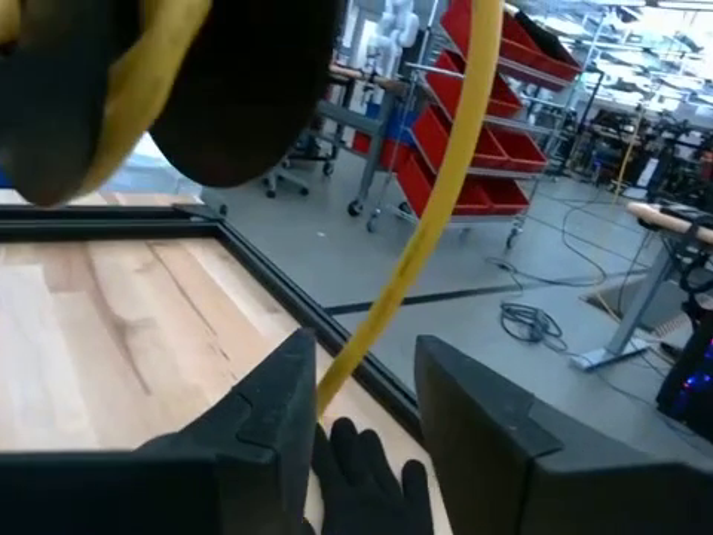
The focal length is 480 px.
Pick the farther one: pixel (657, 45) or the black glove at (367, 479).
pixel (657, 45)

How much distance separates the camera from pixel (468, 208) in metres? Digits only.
3.29

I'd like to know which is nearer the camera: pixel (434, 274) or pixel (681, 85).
pixel (434, 274)

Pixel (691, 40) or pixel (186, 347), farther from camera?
pixel (691, 40)

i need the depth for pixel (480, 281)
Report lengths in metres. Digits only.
2.99

